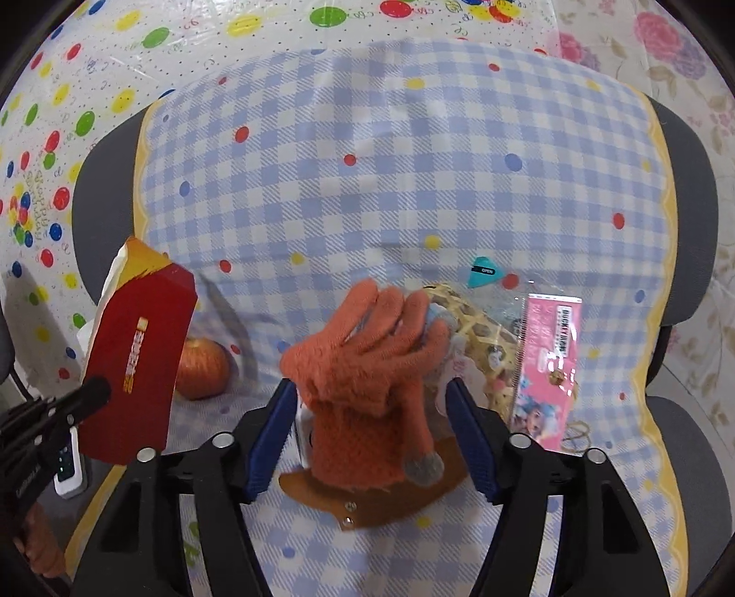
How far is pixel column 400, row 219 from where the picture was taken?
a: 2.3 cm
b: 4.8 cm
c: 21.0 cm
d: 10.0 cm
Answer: c
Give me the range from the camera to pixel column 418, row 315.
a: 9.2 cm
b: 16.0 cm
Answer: b
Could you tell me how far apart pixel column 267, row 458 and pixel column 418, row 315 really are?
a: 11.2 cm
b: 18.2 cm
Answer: a
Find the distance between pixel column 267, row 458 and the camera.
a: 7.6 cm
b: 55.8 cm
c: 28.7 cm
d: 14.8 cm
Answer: a
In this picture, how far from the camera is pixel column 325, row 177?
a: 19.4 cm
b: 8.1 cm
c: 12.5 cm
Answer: a
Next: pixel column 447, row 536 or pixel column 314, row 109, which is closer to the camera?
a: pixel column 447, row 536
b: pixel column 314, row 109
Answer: a
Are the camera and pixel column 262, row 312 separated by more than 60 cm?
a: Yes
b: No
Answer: b
